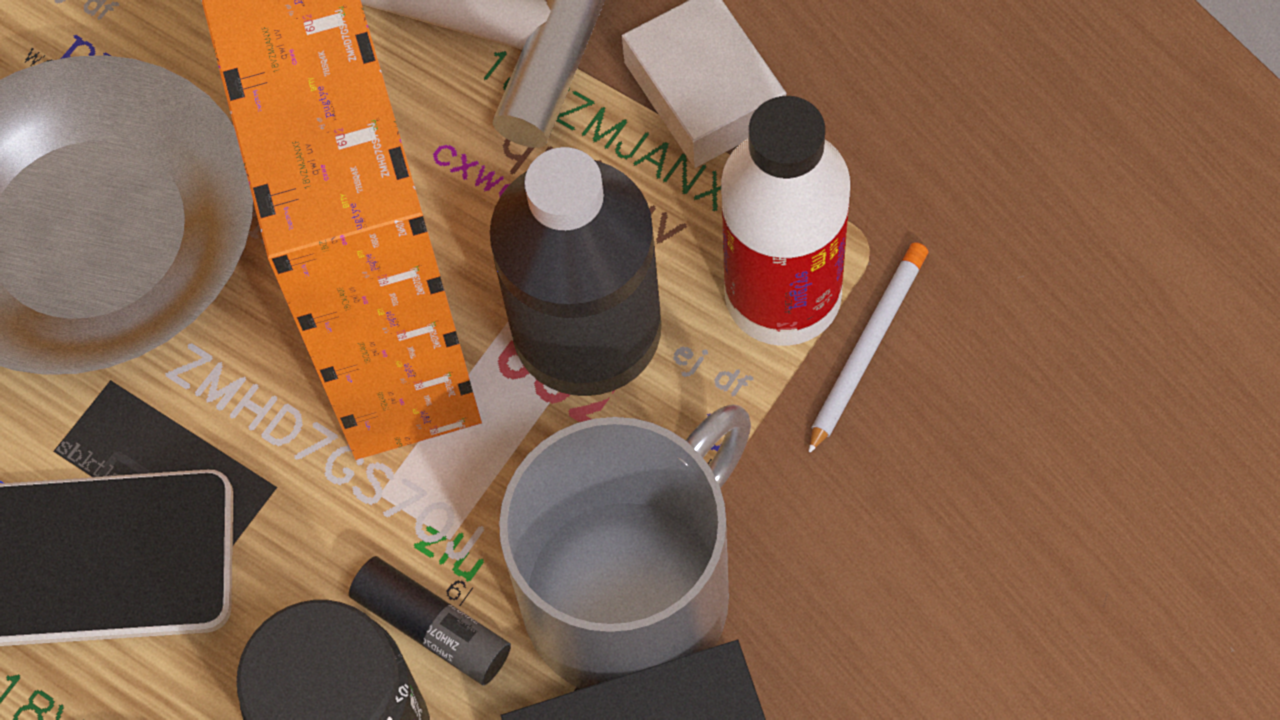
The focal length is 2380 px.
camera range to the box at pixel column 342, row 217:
859 millimetres
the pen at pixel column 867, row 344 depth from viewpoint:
1046 millimetres
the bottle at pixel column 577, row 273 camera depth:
953 millimetres
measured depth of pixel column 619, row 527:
1020 millimetres
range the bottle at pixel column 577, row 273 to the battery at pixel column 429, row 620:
160 millimetres
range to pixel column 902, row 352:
1053 millimetres
